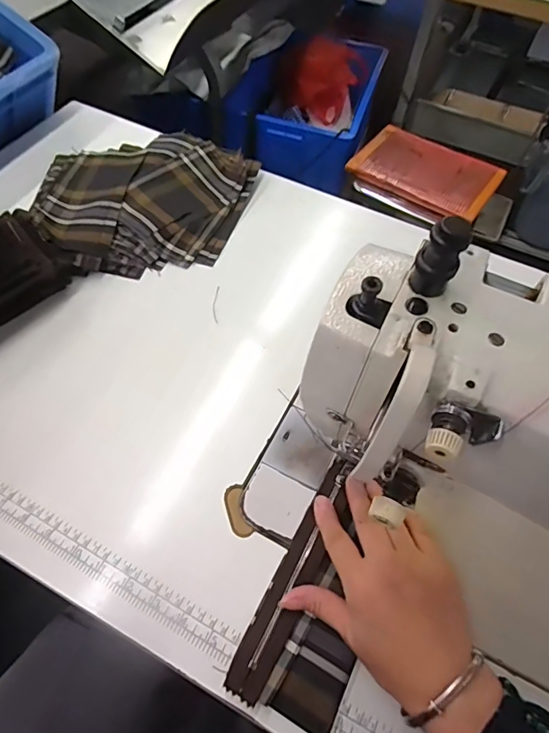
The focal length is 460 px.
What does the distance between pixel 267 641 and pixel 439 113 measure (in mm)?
1714

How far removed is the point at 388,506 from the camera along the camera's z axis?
0.877 ft

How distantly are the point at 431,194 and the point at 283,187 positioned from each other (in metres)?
0.585

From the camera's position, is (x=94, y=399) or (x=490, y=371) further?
(x=94, y=399)

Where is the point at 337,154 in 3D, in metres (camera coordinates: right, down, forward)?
(0.157, -0.526, 1.140)

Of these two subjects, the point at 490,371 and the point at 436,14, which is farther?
the point at 436,14

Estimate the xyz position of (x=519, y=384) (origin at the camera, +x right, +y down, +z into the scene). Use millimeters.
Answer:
(110, 8, 207)

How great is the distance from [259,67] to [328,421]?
1335 millimetres

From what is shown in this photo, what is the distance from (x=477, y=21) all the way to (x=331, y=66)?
1.384 m

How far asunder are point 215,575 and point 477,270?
430 mm

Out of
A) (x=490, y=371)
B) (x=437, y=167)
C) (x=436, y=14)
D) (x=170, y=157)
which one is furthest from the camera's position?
(x=436, y=14)

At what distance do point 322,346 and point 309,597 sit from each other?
8.32 inches

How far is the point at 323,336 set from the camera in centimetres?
23.2

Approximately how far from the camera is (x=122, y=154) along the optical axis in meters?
0.604

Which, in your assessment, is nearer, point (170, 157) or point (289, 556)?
point (289, 556)

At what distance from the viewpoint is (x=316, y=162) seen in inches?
45.17

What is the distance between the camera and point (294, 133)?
3.779 feet

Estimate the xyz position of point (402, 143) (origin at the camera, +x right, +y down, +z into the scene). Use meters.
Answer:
(0.314, -0.550, 1.134)

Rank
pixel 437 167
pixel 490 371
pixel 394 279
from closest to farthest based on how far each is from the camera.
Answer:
pixel 490 371 → pixel 394 279 → pixel 437 167

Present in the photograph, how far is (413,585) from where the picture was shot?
0.301 meters

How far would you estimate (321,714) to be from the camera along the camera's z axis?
12.54 inches

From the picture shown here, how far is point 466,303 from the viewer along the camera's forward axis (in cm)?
23.0

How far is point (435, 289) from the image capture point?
8.96 inches
